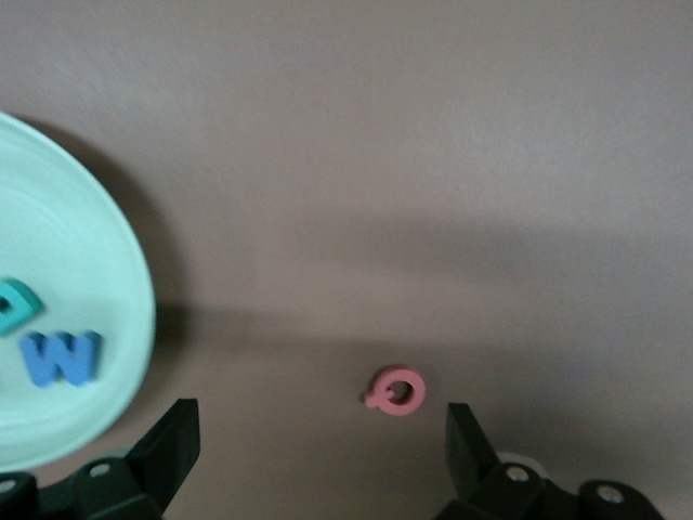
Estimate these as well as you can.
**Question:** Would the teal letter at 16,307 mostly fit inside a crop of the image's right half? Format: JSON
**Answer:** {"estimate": "no"}

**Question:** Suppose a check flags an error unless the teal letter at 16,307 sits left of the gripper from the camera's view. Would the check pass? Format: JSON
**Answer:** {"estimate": "yes"}

